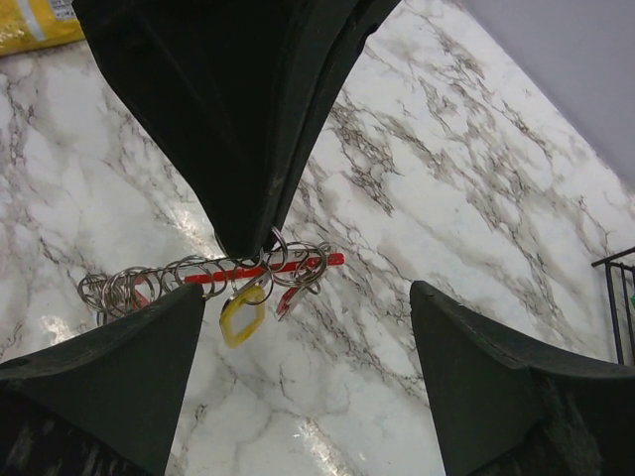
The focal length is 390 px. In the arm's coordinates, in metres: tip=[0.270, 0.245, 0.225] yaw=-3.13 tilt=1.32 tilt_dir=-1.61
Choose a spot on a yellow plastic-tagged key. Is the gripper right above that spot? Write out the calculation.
Yellow plastic-tagged key: pixel (252, 295)
Going straight down, the gripper lands at: (263, 367)
Offset right in the picture ≈ -0.020 m
Offset up in the picture ≈ -0.001 m
Picture right, in the arm's axes = (cos(yaw), sin(yaw)) = (cos(-3.13), sin(-3.13)) = (-1.000, -0.012)
Picture up, in the arm's axes = (-sin(yaw), cos(yaw)) = (0.012, -1.000)
Move = offset right × picture right + offset up × picture up = -0.020 × (-1.000, -0.012) + (-0.001) × (0.012, -1.000) = (0.020, 0.001) m
Target = tip + move = (0.270, 0.245) + (0.020, 0.001) = (0.290, 0.246) m
Length of the move = √(0.020² + 0.001²) = 0.02002 m
Lined up (within 0.02 m)? 0.02002 ≥ 0.02, so no
